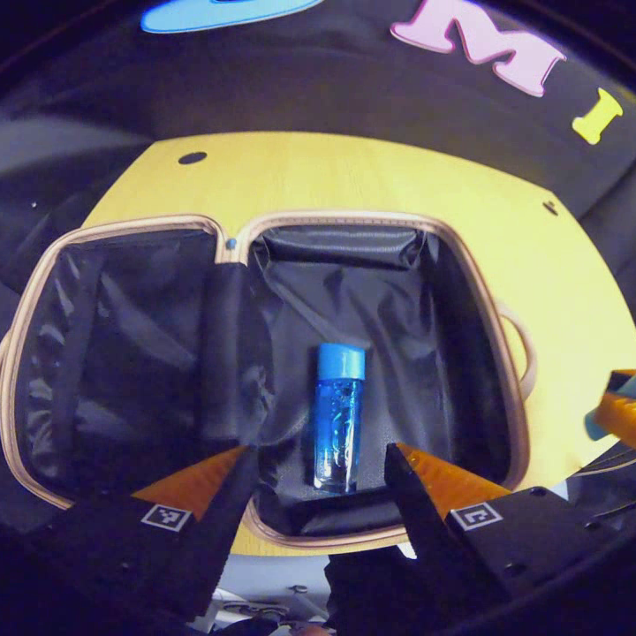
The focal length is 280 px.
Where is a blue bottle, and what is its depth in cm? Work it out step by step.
Pixel: (338, 415)
Edge pixels: (312, 417), (361, 420)
Span in pixels = √((361 − 312)² + (420 − 417)²) = 49 px
Actual span ≈ 3.9 cm
Distance from the camera = focal length × actual span ÷ span in pixels = 280 × 3.9 ÷ 49 = 22.3 cm
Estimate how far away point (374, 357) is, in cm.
25.3
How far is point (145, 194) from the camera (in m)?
0.36
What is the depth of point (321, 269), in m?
0.28
